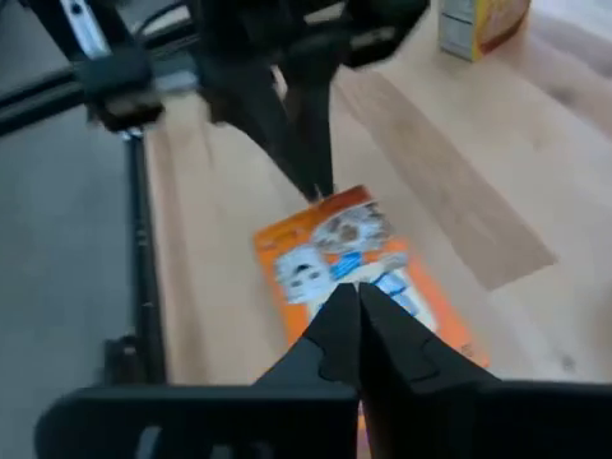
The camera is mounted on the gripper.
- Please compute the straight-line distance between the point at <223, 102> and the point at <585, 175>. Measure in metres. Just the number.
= 0.221
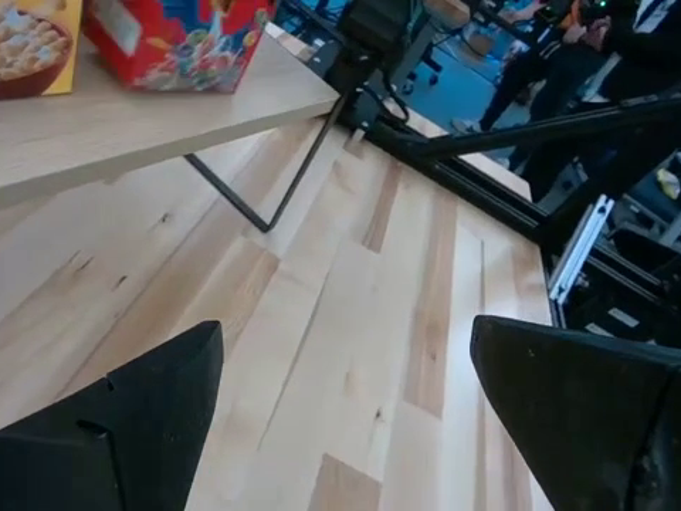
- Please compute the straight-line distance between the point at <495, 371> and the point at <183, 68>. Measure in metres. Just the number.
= 0.211
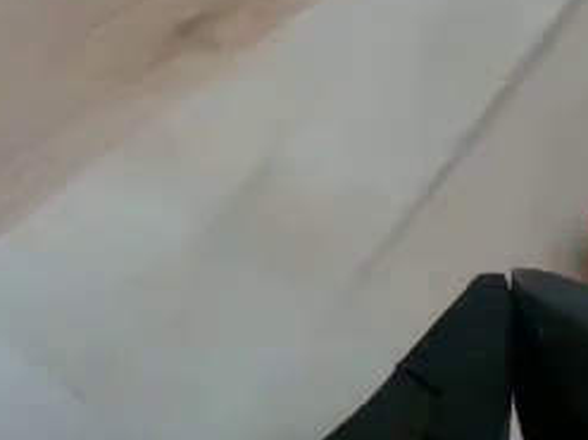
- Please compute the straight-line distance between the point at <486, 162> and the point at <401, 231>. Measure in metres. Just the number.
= 0.032
